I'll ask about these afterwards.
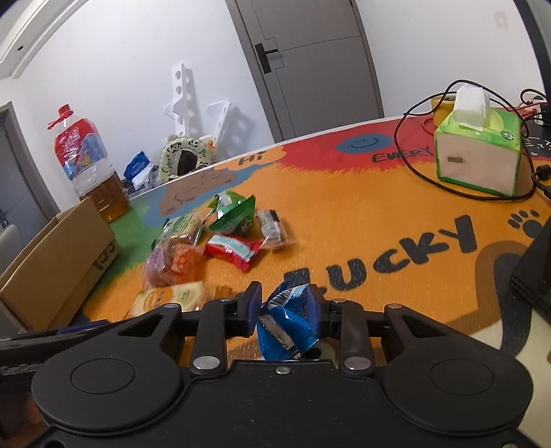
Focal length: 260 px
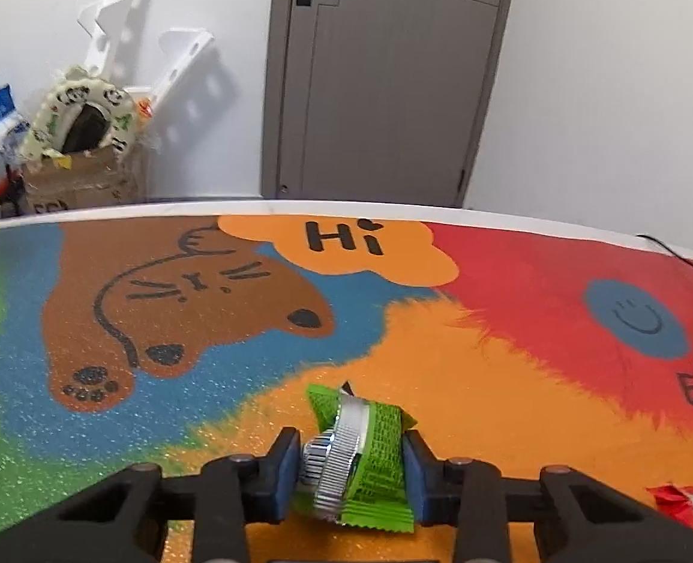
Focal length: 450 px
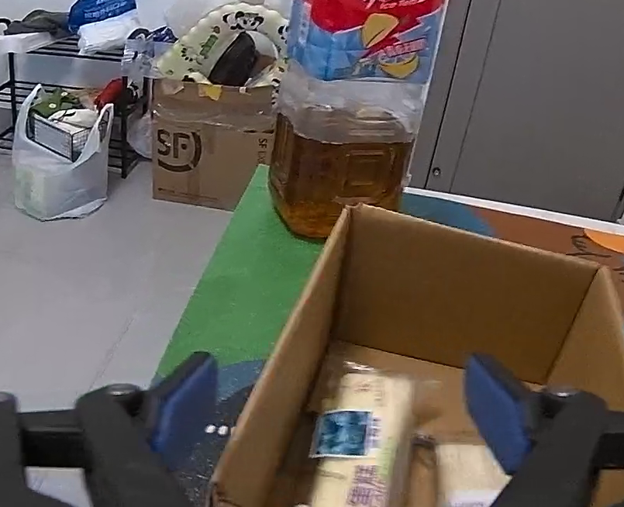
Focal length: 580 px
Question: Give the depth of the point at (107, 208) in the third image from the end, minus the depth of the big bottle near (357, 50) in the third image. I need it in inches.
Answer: 3.4

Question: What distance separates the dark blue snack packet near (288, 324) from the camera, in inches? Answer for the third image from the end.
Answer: 4.7

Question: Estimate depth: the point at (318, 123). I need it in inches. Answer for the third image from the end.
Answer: 71.3

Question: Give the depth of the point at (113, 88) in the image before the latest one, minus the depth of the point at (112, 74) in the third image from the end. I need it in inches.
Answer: -12.9

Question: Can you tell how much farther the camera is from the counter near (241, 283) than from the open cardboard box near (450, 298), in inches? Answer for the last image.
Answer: 3.1

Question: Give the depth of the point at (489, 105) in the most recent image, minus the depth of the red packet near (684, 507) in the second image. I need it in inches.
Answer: 70.4

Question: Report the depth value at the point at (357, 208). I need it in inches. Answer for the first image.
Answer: 10.0

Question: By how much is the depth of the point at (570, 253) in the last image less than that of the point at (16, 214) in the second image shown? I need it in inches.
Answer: 35.7

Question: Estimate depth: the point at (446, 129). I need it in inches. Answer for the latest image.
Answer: 77.4

